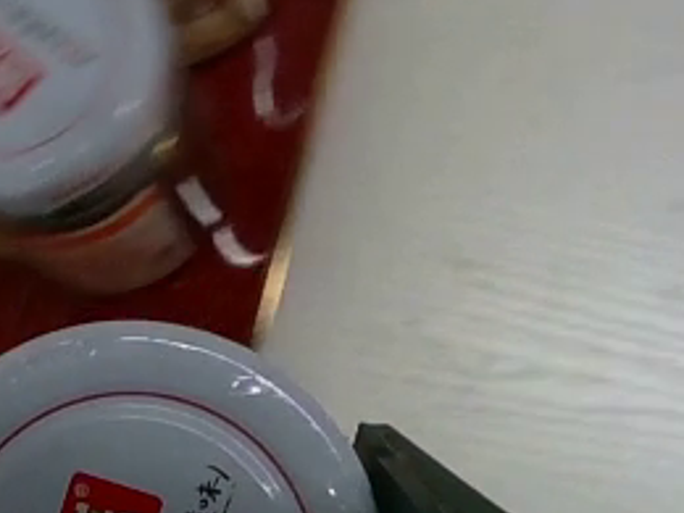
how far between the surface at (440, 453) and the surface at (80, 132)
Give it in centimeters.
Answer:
Around 13.2 cm.
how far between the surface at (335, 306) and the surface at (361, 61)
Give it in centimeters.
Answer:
Around 7.0 cm.
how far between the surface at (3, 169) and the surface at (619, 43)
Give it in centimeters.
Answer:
Around 17.8 cm.
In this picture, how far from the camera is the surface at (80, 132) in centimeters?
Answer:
Around 19.1 cm.
